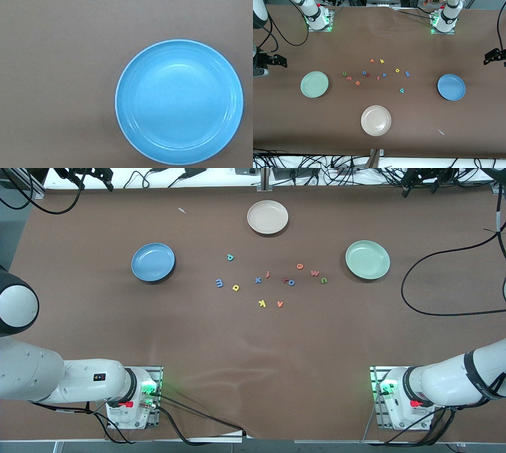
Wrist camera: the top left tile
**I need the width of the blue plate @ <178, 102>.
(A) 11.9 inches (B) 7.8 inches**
(B)

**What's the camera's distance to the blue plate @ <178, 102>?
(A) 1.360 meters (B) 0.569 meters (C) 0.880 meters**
(B)

